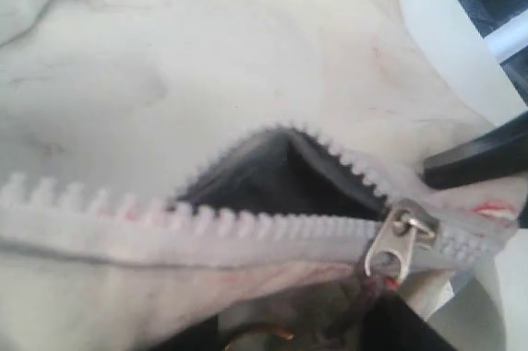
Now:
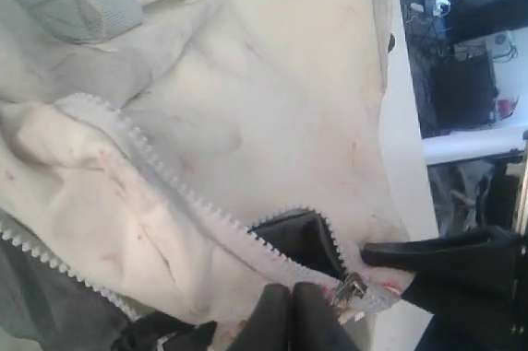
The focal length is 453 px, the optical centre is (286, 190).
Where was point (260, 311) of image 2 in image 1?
on the gripper
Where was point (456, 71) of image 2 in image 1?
out of view
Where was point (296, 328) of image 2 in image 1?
on the gripper
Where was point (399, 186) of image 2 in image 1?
[468, 90]
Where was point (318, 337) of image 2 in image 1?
on the gripper
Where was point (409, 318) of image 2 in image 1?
out of view
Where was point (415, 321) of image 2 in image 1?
out of view
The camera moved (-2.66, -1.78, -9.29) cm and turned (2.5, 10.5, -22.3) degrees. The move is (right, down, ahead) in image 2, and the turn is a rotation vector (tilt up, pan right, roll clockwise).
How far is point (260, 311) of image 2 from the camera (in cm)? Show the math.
In image 1: it moves with the camera, so can't triangulate
Depth ≈ 9.7 cm
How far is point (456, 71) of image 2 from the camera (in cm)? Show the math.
In image 1: out of view, so can't triangulate
Depth ≈ 312.0 cm
